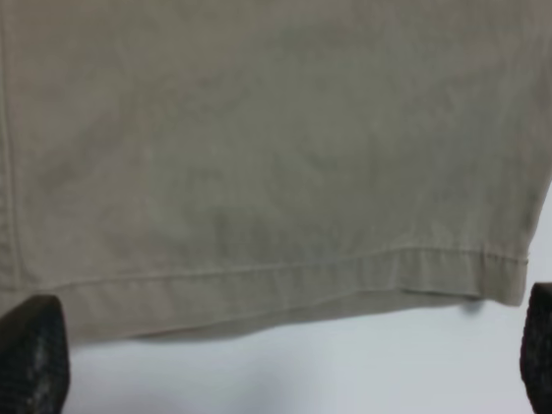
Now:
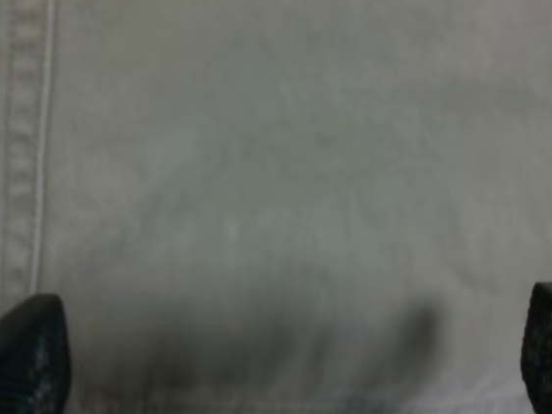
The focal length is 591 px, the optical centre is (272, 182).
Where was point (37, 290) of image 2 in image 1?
[14, 203]
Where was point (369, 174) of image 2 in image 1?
[241, 101]
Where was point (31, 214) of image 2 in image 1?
[2, 150]
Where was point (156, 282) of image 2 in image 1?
[97, 192]
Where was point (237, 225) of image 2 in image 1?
[149, 146]
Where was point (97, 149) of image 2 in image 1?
[40, 102]
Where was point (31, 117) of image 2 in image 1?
out of view
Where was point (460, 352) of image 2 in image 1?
[334, 226]
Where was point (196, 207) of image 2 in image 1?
[117, 135]
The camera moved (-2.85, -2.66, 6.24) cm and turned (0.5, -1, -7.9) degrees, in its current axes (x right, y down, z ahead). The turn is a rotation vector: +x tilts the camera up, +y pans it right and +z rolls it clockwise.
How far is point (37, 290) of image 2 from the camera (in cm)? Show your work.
Same point in image 1: (14, 203)
Lens distortion: small
With the camera's turn undone = (14, 203) rotated by (-0.5, 1, 7.9) degrees = (25, 173)
Shift in y = 173 - 290 = -117 px
Pixels from centre = 173 - 182 = -9 px
Depth = (focal length * move down - pixels from centre * move ahead) / shift = (591 * (-2.66) - (-9) * 6.24) / (-117) = (-1572.06 - (-56.16)) / (-117) = -1515.9 / (-117) = 13.0 cm
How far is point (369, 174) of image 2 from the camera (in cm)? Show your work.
Same point in image 1: (241, 101)
Lens distortion: small
With the camera's turn undone = (241, 101) rotated by (-0.5, 1, 7.9) degrees = (262, 104)
Shift in x = 262 - 369 = -107 px
Pixels from centre = 262 - 272 = -10 px
Depth = (focal length * move right - pixels from centre * move ahead) / shift = (591 * (-2.85) - (-10) * 6.24) / (-107) = (-1684.35 - (-62.4)) / (-107) = -1621.95 / (-107) = 15.2 cm
